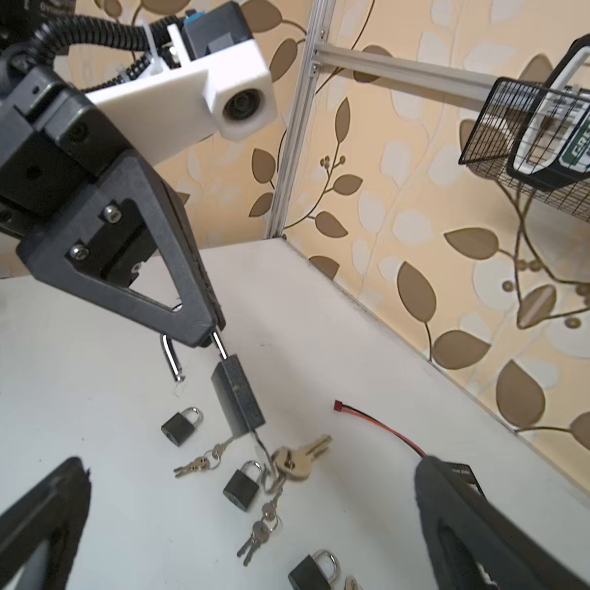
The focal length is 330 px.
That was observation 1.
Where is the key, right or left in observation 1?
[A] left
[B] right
A
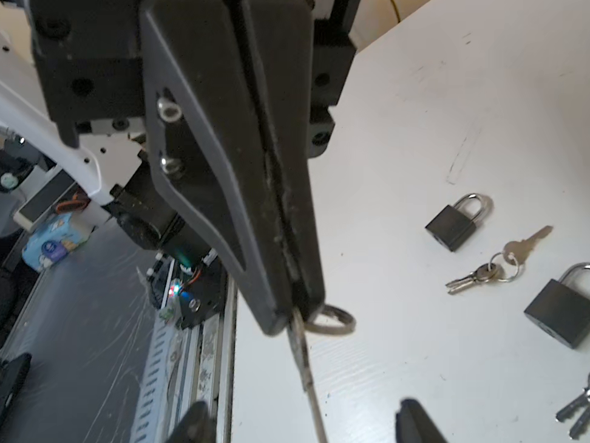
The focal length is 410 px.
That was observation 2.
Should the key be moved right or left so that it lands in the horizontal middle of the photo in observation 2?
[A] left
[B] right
A
